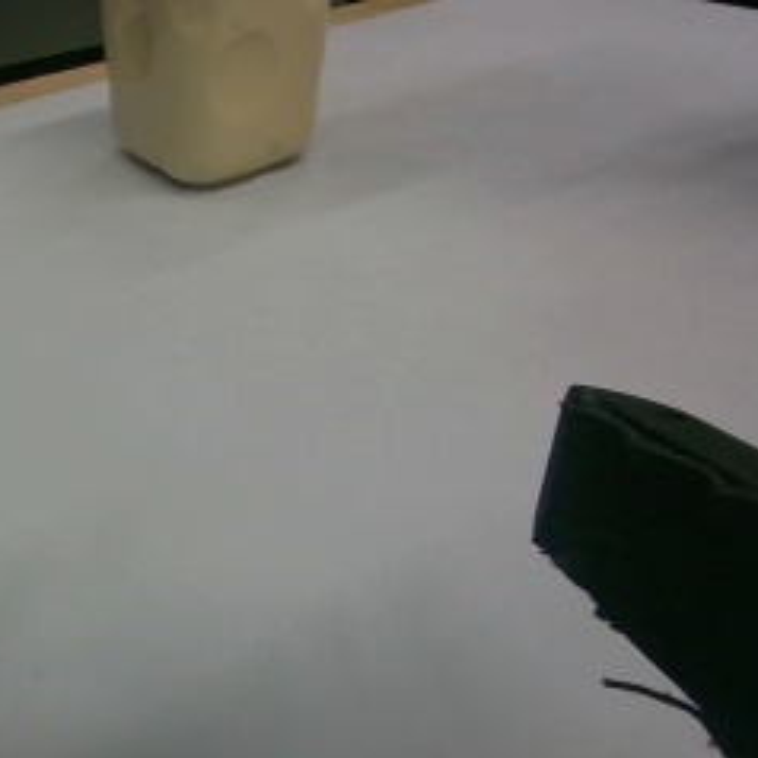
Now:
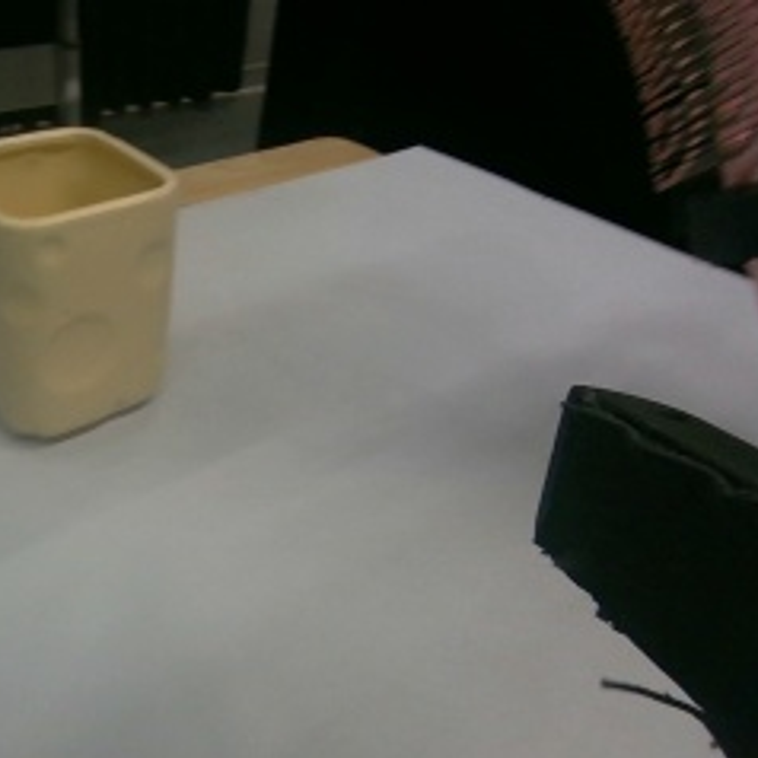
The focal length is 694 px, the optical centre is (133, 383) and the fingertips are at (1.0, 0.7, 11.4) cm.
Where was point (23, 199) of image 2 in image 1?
out of view
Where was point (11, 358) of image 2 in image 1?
[179, 85]
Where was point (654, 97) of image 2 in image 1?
out of view
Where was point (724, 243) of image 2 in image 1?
out of view
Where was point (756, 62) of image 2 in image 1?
out of view
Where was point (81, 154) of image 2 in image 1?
out of view
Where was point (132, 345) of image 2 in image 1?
[289, 77]
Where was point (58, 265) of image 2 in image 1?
out of view
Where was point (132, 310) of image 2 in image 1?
[291, 31]
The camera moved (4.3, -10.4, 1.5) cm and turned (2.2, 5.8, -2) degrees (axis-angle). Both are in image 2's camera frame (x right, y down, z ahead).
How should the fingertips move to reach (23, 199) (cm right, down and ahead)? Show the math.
Match in image 1: out of view, so can't triangulate
Depth ≈ 32.1 cm
Right of the camera = (x - centre x) × depth / focal length = (23 - 133) × 32.1 / 694 = -5.1 cm
Down from the camera = (y - centre y) × depth / focal length = (199 - 383) × 32.1 / 694 = -8.5 cm
From the fingertips = (right, down, depth) - fingertips = (-5.1, -8.5, 32.1) - (1.0, 0.7, 11.4) = (-6.1, -9.2, 20.7) cm
Between the fingers? no
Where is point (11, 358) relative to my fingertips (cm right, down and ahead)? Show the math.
Match in image 1: (179, 85)
Lens distortion: small
Without the rotation = (179, 85) rotated by (-2.2, -5.8, 2) degrees = (118, 117)
Shift in y = 117 - 358 = -241 px
Pixels from centre = 117 - 383 = -266 px
Depth = (focal length × move down - pixels from centre × move ahead) / shift = (694 × (-10.4) - (-266) × 1.5) / (-241) = (-7217.6 - (-399)) / (-241) = -6818.6 / (-241) = 28.3 cm
Right of the camera = (x - centre x) × depth / focal length = (11 - 133) × 28.3 / 694 = -5.0 cm
Down from the camera = (y - centre y) × depth / focal length = (358 - 383) × 28.3 / 694 = -1.0 cm
From the fingertips = (right, down, depth) - fingertips = (-5.0, -1.0, 28.3) - (1.0, 0.7, 11.4) = (-6.0, -1.7, 16.9) cm
Between the fingers? no
